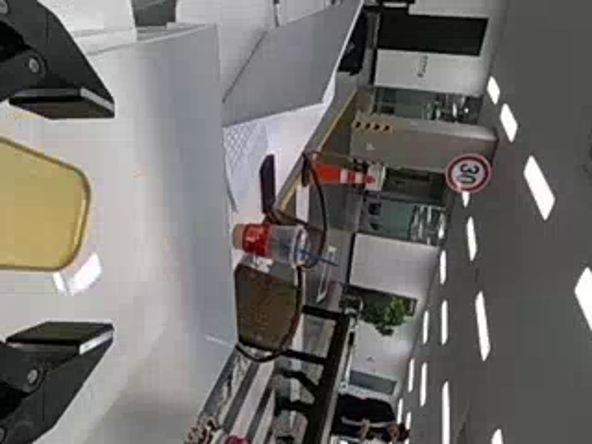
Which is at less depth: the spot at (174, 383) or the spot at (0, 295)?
spot at (0, 295)
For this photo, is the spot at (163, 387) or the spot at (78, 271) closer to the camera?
spot at (78, 271)
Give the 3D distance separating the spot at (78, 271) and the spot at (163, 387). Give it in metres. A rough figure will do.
0.18
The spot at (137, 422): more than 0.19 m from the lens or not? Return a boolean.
True
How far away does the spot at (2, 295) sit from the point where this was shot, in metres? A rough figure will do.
0.24
